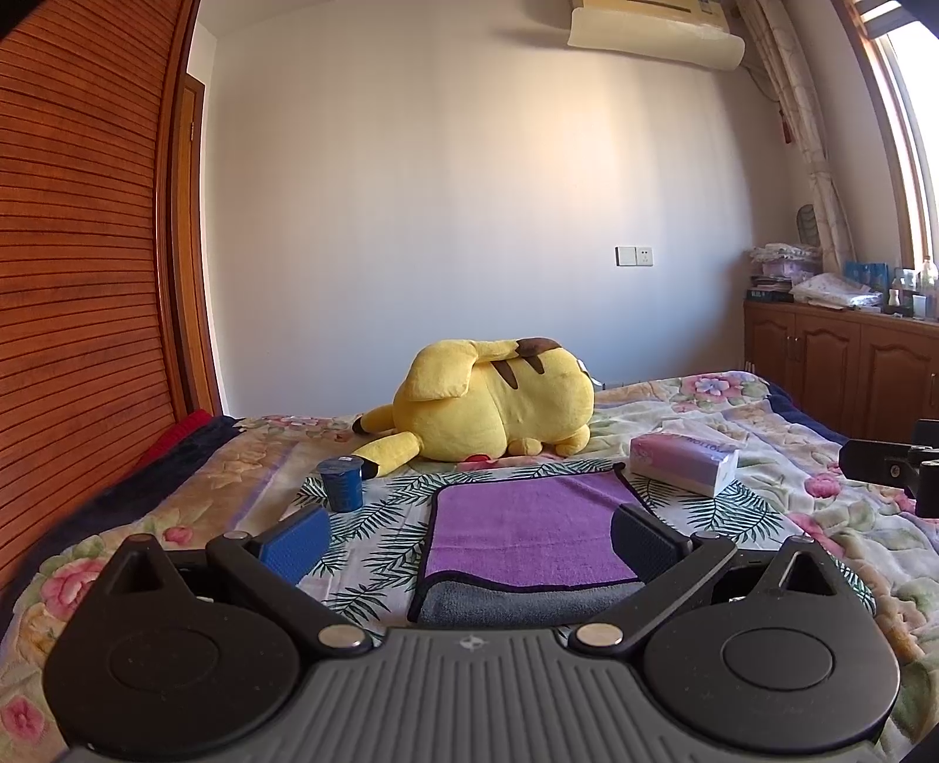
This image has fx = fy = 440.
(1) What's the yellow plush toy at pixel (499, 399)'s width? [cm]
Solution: It measures about 21.0cm.
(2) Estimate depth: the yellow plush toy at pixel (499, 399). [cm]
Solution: The depth is 77.6cm.
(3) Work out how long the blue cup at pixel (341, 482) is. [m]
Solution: My estimate is 0.077m.
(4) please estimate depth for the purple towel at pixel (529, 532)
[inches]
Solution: Maybe 19.2in.
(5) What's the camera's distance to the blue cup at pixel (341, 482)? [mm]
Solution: Maybe 555mm.
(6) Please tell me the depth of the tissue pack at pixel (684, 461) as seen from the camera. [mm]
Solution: About 548mm from the camera.
